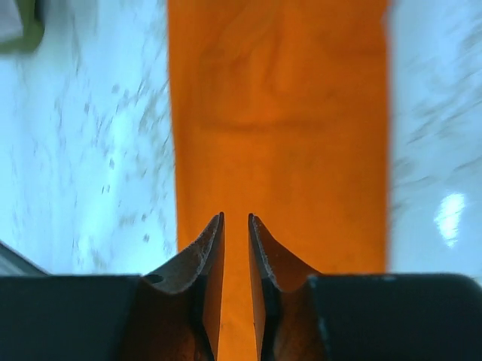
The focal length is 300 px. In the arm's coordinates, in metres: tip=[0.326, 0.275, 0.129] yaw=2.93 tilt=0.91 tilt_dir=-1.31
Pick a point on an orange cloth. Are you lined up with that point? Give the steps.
Orange cloth: at (279, 80)
Spot straight below the gripper: (304, 195)
Error right in the image ≈ -0.023 m
Error up in the image ≈ 0.096 m
Image right, in the arm's axes = (cos(yaw), sin(yaw)) = (cos(2.93), sin(2.93)) = (-0.978, 0.210)
Image up, in the arm's axes = (-sin(yaw), cos(yaw)) = (-0.210, -0.978)
Move = error right * image right + error up * image up = -0.023 * (-0.978, 0.210) + 0.096 * (-0.210, -0.978) = (0.002, -0.099) m
Goal = tip + move = (0.326, 0.275) + (0.002, -0.099) = (0.328, 0.176) m
Distance to move = sqrt(0.002^2 + (-0.099)^2) = 0.099 m
Lined up (within 0.02 m)? 0.099 >= 0.02, so no
